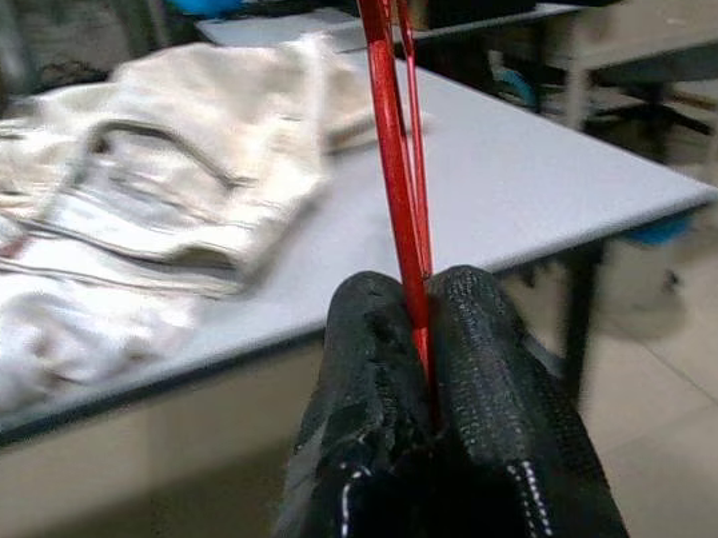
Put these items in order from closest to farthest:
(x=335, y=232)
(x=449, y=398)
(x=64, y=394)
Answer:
(x=449, y=398) < (x=64, y=394) < (x=335, y=232)

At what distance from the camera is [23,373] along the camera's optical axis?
0.867 feet

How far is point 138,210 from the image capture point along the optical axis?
1.235ft

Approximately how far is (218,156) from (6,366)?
210 mm

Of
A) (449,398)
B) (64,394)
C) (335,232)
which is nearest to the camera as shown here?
(449,398)

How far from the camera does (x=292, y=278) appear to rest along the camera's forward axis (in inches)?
13.39

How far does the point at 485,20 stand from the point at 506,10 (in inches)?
1.86

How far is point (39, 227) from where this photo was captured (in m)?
0.379

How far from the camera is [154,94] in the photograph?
43.2 cm

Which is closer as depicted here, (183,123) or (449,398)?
(449,398)

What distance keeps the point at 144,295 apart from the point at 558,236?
25.8 cm

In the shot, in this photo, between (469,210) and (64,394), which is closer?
(64,394)

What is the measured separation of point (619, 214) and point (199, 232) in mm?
278

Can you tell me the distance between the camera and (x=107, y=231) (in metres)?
0.362

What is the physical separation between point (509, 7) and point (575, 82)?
0.808ft

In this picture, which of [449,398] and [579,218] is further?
[579,218]

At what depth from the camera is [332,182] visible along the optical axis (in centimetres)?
45.7

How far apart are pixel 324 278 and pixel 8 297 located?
0.551 feet

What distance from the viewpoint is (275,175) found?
41.7cm

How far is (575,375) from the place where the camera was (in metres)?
0.501

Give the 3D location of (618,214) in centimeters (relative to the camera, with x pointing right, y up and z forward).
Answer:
(17.7, 3.7, 35.8)

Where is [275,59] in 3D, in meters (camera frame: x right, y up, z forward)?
(-0.076, 0.192, 0.495)

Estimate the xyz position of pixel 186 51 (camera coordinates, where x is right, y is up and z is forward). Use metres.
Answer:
(-0.150, 0.189, 0.473)
